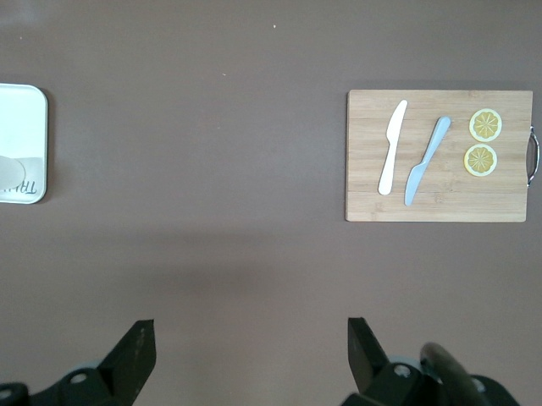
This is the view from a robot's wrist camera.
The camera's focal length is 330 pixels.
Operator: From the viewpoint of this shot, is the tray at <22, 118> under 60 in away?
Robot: yep
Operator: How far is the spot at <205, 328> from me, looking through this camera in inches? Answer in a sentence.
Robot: The spot at <205, 328> is at a depth of 24.8 in.
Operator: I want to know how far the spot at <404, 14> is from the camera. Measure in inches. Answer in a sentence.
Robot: The spot at <404, 14> lies at roughly 23.3 in from the camera.
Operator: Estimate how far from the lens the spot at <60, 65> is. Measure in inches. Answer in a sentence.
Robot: From where the picture was taken, the spot at <60, 65> is about 23.8 in away.
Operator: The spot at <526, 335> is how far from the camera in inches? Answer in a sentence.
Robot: The spot at <526, 335> has a depth from the camera of 24.5 in.
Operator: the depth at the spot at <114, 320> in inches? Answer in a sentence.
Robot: The photo places the spot at <114, 320> at a depth of 24.9 in.
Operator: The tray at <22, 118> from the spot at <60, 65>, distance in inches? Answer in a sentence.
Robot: The vector from the tray at <22, 118> to the spot at <60, 65> has a length of 4.8 in.
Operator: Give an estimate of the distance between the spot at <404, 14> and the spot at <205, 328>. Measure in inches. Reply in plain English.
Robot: Straight-line distance, the spot at <404, 14> to the spot at <205, 328>: 27.3 in.
